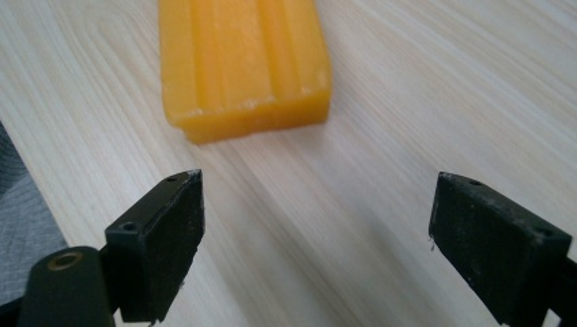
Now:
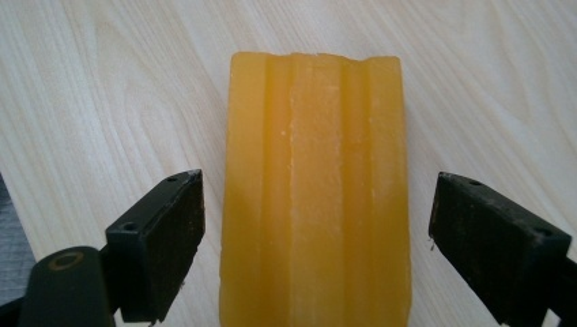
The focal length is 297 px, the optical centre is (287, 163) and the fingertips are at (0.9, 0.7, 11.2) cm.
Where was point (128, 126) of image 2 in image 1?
[89, 36]
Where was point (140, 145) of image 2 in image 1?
[101, 48]
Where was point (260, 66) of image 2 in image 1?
out of view
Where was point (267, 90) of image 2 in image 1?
out of view
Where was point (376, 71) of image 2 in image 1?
out of view
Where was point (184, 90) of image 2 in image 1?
[132, 2]
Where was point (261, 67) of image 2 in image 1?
out of view
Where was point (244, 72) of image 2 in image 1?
out of view
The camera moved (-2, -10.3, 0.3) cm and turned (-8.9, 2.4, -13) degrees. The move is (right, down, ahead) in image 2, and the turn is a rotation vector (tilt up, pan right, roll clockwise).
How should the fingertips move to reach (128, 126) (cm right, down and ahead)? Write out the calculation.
In image 1: (89, 36)
Lens distortion: small
Corrected for the turn = (89, 36) rotated by (8.9, -2.4, 13) degrees = (94, -78)
Parallax in y = -78 - 126 = -204 px
Pixels from centre = -78 - 163 = -241 px
Depth = (focal length * move down - pixels from centre * move ahead) / parallax = (297 * (-10.3) - (-241) * 0.3) / (-204) = (-3059.1 - (-72.3)) / (-204) = -2986.8 / (-204) = 14.6 cm
Right of the camera = (x - centre x) * depth / focal length = (128 - 287) * 14.6 / 297 = -7.8 cm
Down from the camera = (y - centre y) * depth / focal length = (126 - 163) * 14.6 / 297 = -1.8 cm
Offset = (right, down, depth) - fingertips = (-7.8, -1.8, 14.6) - (0.9, 0.7, 11.2) = (-8.7, -2.5, 3.4) cm
Would the fingertips close on that exact spot? no
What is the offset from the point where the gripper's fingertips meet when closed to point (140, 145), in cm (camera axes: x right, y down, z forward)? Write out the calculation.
In image 1: (101, 48)
Lens distortion: small
Corrected for the turn = (101, 48) rotated by (8.9, -2.4, 13) degrees = (105, -60)
Parallax in y = -60 - 145 = -205 px
Pixels from centre = -60 - 163 = -223 px
Depth = (focal length * move down - pixels from centre * move ahead) / parallax = (297 * (-10.3) - (-223) * 0.3) / (-205) = (-3059.1 - (-66.9)) / (-205) = -2992.2 / (-205) = 14.6 cm
Right of the camera = (x - centre x) * depth / focal length = (140 - 287) * 14.6 / 297 = -7.2 cm
Down from the camera = (y - centre y) * depth / focal length = (145 - 163) * 14.6 / 297 = -0.9 cm
Offset = (right, down, depth) - fingertips = (-7.2, -0.9, 14.6) - (0.9, 0.7, 11.2) = (-8.1, -1.6, 3.4) cm
Would the fingertips close on that exact spot? no
